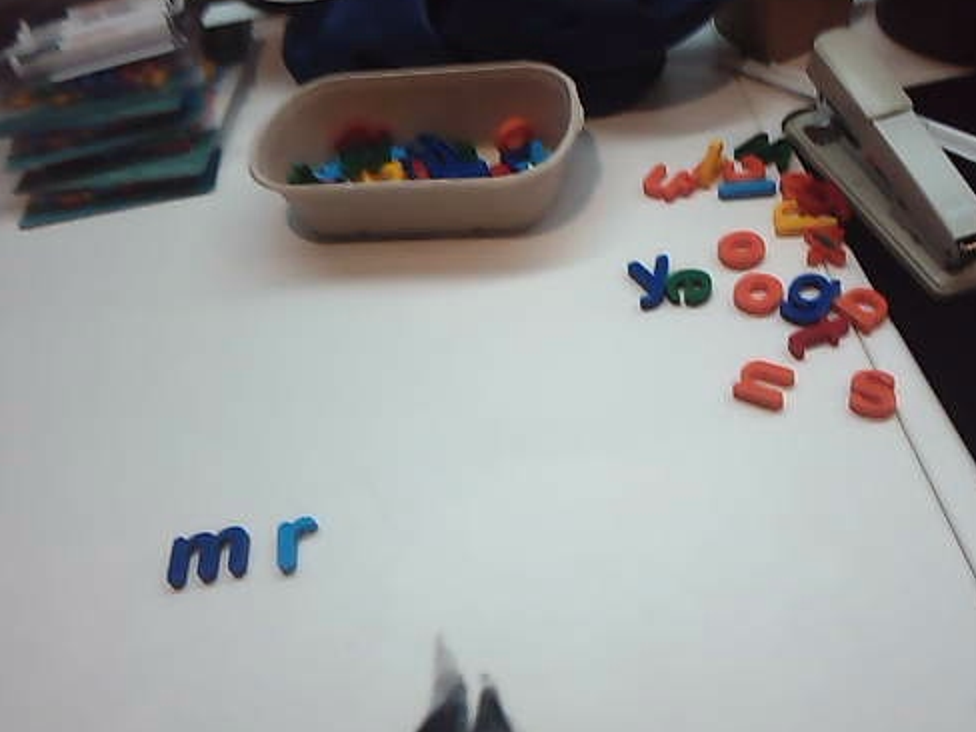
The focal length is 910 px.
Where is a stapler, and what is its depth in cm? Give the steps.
Pixel: (865, 139)
Edges: (852, 201), (932, 139)
Apparent size = √((932 - 852)² + (201 - 139)²) = 101 px
Actual size ≈ 5.2 cm
Distance from the camera = focal length × actual size / apparent size = 910 × 5.2 / 101 = 46.9 cm
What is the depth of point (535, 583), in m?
0.371
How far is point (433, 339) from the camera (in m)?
0.472
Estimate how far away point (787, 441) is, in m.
0.400
